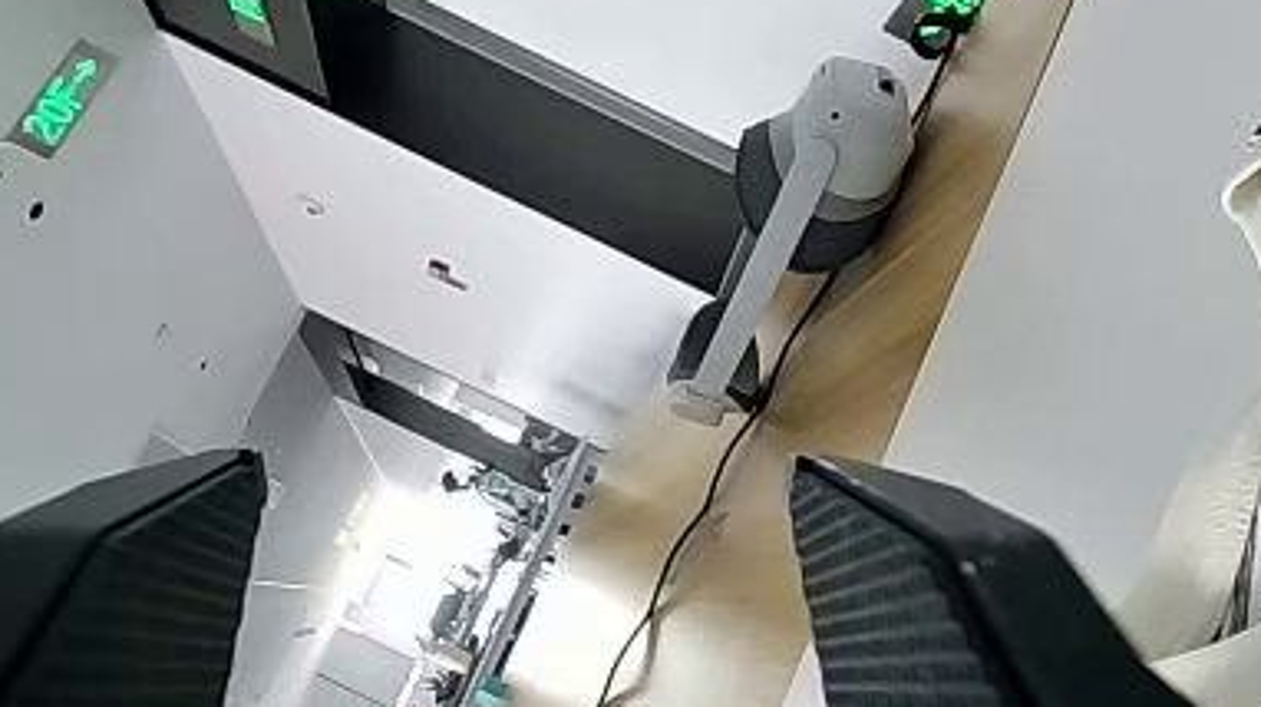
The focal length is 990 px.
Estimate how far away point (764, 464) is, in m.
0.688
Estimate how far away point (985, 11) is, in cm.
68.8
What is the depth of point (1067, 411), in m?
0.323
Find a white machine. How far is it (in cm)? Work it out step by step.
Position in the image: (820, 170)
Edges: (730, 412), (856, 60)
Apparent span = sqrt((856 - 730)^2 + (412 - 60)^2) = 374 px
Physical span: about 25.9 cm
Depth = focal length * physical span / apparent span = 990 * 25.9 / 374 = 68.6 cm
